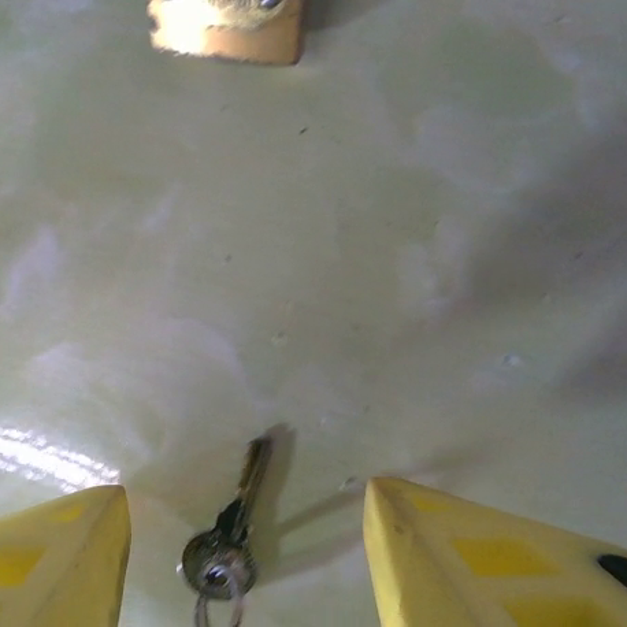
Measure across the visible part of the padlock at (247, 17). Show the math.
True size ≈ 2.9 cm
Endpoints: (149, 17), (303, 17)
Apparent size = 303 - 149 = 154 px
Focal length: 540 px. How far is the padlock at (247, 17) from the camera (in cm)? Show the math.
Distance = focal length × true size / apparent size = 540 × 2.9 / 154 = 10.2 cm
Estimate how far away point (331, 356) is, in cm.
10.6
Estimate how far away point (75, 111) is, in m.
0.12
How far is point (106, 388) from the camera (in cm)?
11.2
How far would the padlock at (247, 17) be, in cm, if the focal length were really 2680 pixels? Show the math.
Distance = focal length × true size / apparent size = 2680 × 2.9 / 154 = 50.5 cm
